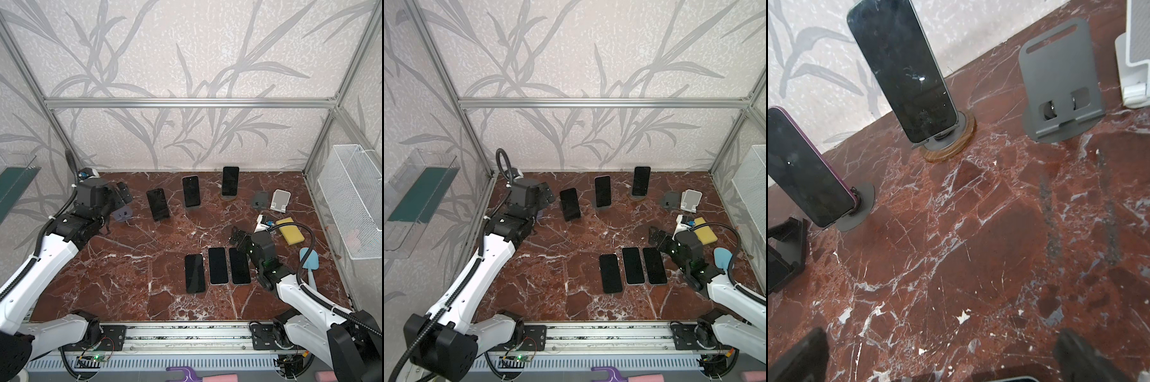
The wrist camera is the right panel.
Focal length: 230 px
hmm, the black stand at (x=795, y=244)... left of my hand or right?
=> left
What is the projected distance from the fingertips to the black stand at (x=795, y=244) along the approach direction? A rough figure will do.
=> ~28 cm
